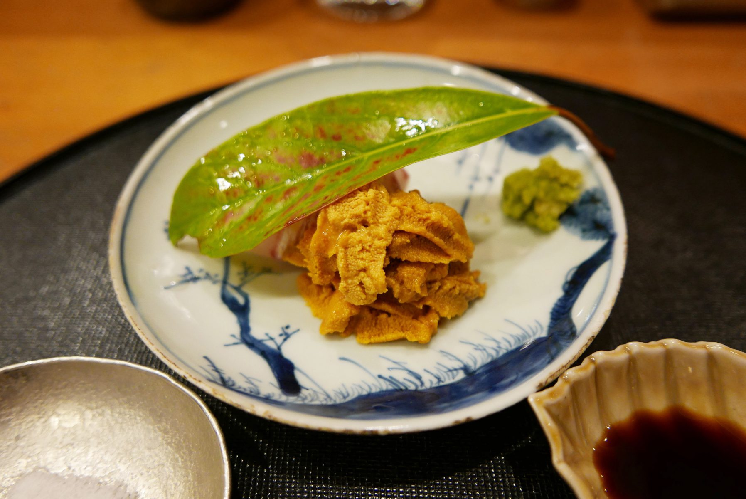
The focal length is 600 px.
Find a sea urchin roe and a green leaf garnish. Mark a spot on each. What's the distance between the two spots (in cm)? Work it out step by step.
Sea urchin roe: pixel (386, 265), depth ≈ 16.6 cm
Green leaf garnish: pixel (330, 158), depth ≈ 16.9 cm
Offset in the image plane ≈ 3.4 cm
Depth offset = 16.9 - 16.6 = 0.3 cm
Straight-line distance = sqrt(offset in the image plane^2 + depth offset^2) = sqrt(3.4^2 + 0.3^2) = 3.4 cm
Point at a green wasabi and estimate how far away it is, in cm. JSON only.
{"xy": [541, 194], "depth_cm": 18.9}
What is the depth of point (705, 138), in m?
0.240
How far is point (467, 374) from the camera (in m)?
0.159
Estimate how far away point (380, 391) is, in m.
0.156
